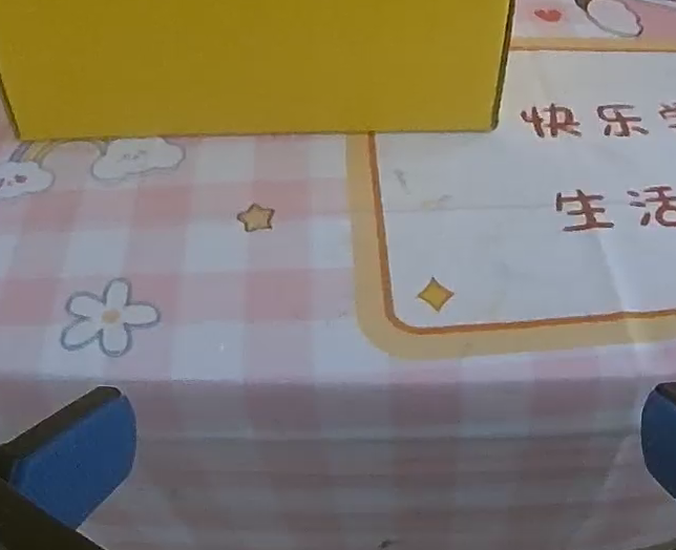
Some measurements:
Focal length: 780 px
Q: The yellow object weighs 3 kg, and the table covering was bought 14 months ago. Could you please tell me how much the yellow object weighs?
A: The yellow object weighs 3 kg.
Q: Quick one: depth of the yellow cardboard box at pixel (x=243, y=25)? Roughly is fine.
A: Maybe 32 cm.
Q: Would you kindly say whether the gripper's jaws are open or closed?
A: The gripper's jaws are open, set wide apart.
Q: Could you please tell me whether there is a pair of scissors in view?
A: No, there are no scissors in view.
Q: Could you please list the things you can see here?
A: Yellow box-like object, patterned table covering, blue-padded gripper fingers.
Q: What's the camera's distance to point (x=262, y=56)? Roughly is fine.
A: That's 34 cm.
